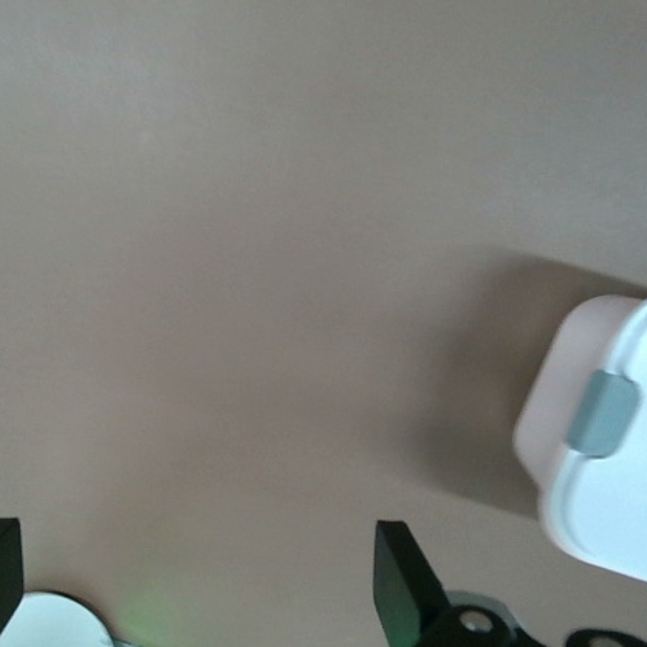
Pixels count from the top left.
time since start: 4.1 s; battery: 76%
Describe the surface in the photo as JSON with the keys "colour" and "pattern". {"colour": "greyish beige", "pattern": "plain"}
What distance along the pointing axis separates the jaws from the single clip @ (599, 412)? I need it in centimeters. 28.5 centimetres
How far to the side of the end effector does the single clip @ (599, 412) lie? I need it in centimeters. 28.5 centimetres right
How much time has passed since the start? 4.1 s
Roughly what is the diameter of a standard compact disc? About 12 cm
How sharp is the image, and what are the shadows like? The image is a little soft and grainy, with soft-edged shadows.
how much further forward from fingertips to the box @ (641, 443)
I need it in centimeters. 29.4 centimetres
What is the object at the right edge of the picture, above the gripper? A white lidded box with a grey clip
